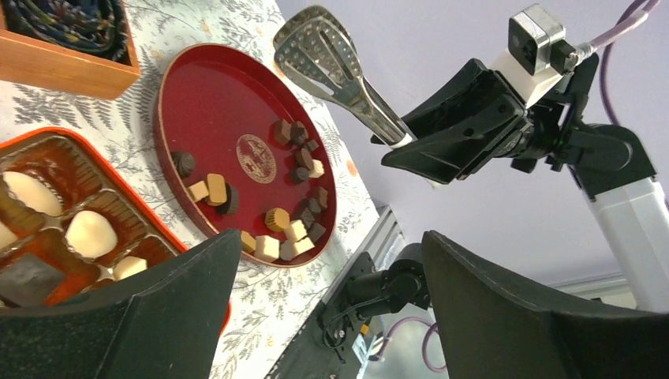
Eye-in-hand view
Suppose the lens faces south horizontally: is the orange tray at (x=42, y=154) more to the west or east of the image centre? Answer: East
If the two vertical halves of the frame changed places, would the part of the red plate at (x=224, y=98) be found to the right of the centre line? Answer: Yes
